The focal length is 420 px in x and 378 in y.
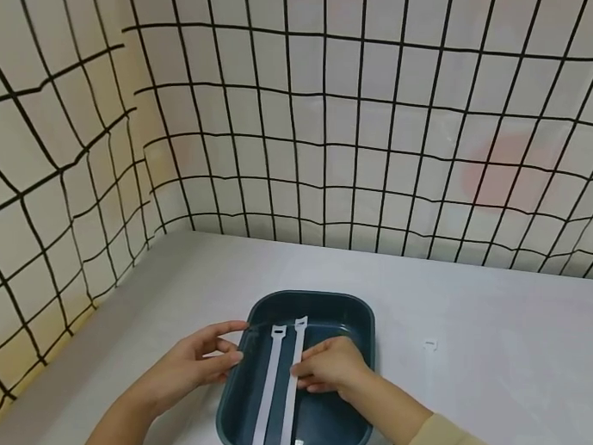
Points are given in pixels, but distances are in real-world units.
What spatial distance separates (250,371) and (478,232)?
0.462 meters

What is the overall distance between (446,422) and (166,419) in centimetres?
28.6

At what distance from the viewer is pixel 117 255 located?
0.655 metres

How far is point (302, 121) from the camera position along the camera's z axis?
0.659m

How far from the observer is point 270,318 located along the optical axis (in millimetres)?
580

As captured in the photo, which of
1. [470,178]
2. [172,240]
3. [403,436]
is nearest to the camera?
[403,436]

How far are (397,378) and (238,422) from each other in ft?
0.677

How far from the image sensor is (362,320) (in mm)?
532

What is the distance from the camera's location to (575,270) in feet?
2.283

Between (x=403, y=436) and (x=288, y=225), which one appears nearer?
(x=403, y=436)

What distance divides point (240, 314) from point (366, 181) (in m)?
0.318

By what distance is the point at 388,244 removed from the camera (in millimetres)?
778

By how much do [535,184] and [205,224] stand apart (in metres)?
0.590

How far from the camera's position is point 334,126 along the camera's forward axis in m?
0.654

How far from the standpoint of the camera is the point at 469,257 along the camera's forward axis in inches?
29.15

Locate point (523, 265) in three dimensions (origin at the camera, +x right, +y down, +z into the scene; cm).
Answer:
(41.6, 8.6, 70.9)

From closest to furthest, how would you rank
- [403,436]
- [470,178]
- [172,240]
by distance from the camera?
[403,436] → [470,178] → [172,240]

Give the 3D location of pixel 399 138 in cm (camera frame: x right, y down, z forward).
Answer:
(16.1, -14.4, 64.1)

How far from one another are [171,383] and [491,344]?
405 millimetres

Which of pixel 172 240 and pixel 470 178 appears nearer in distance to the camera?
pixel 470 178

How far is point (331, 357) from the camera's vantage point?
0.447 metres

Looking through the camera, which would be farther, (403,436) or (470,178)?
(470,178)

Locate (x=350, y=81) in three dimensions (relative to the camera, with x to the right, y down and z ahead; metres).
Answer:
(0.079, -0.222, 0.605)
